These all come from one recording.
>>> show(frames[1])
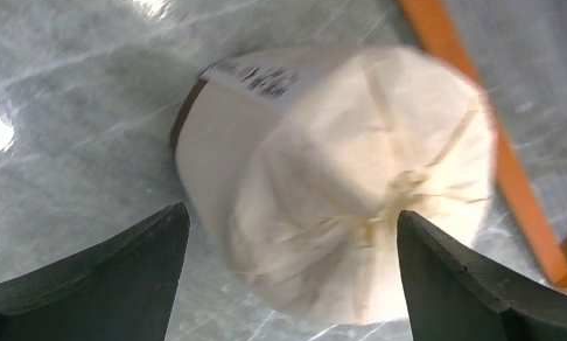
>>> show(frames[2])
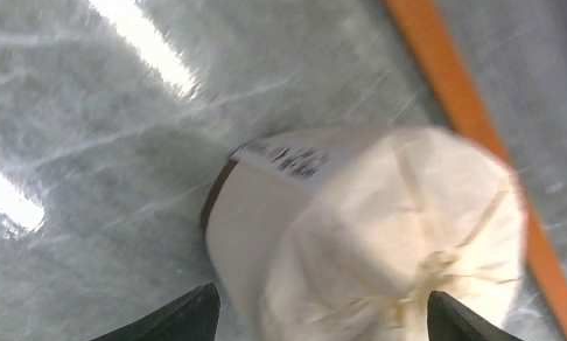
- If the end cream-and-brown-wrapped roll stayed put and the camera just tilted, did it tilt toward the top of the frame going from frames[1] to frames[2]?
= yes
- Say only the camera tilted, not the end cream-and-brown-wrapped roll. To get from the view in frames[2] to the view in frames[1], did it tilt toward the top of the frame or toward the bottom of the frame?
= toward the bottom of the frame
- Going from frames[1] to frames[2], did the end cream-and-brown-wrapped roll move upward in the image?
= no
